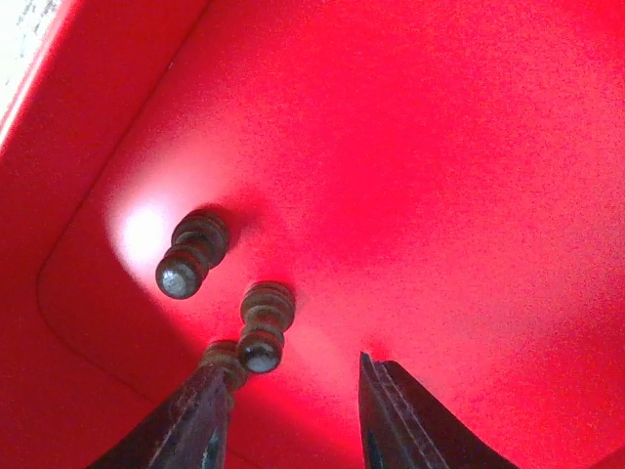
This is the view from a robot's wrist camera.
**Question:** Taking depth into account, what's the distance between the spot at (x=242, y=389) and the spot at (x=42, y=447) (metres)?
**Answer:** 0.058

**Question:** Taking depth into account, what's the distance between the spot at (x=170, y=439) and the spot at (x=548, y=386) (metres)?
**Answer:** 0.123

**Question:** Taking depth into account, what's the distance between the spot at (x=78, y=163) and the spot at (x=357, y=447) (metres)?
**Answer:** 0.127

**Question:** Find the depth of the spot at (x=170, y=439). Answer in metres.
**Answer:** 0.061

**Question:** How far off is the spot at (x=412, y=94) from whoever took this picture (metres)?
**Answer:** 0.103

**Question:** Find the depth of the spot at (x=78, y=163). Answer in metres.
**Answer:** 0.086

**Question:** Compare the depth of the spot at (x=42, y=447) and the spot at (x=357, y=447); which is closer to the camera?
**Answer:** spot at (x=42, y=447)

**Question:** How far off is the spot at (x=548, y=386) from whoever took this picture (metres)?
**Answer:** 0.136

